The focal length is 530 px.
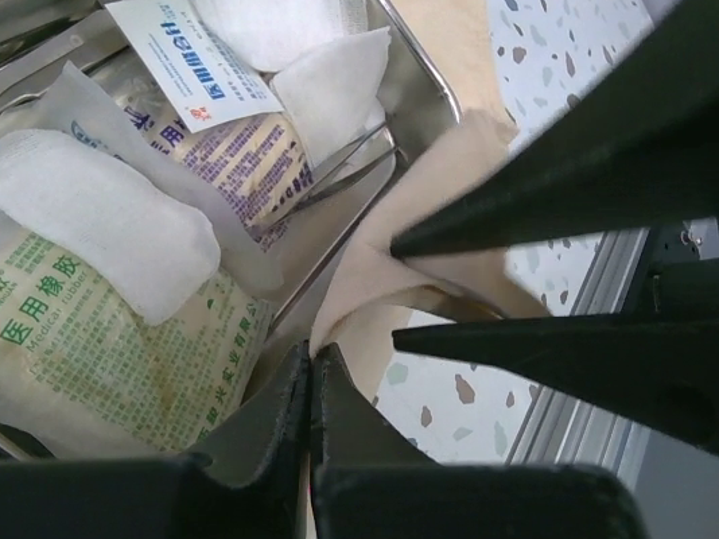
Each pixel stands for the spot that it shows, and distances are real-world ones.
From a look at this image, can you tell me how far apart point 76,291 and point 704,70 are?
0.151 meters

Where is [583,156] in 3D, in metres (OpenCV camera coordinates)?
(0.038, -0.019, 0.088)

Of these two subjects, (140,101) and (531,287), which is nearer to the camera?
(140,101)

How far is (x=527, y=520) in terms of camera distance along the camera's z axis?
32 millimetres

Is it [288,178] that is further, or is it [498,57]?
[498,57]

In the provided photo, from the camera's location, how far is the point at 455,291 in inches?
5.43

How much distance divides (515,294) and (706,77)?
0.261 feet

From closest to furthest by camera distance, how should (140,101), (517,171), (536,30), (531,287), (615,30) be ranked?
1. (517,171)
2. (140,101)
3. (531,287)
4. (536,30)
5. (615,30)

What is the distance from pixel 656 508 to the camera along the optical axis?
16.65 inches

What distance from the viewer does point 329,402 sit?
0.318 feet

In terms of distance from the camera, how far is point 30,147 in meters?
0.158

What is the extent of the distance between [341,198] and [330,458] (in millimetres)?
207

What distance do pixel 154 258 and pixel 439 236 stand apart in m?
0.093

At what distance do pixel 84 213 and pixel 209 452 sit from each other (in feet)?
0.369

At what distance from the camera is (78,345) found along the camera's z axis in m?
0.141

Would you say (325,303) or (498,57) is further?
(498,57)

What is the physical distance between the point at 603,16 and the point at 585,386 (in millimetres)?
520

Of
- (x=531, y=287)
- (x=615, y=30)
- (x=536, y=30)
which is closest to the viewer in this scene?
(x=531, y=287)

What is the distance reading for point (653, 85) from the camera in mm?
77

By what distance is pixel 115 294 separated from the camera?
155 millimetres

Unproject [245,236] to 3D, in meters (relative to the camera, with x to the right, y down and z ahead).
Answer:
(-0.042, -0.012, 0.191)

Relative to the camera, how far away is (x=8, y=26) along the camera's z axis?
0.574ft

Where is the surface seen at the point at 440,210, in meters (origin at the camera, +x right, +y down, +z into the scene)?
(0.019, -0.014, 0.123)
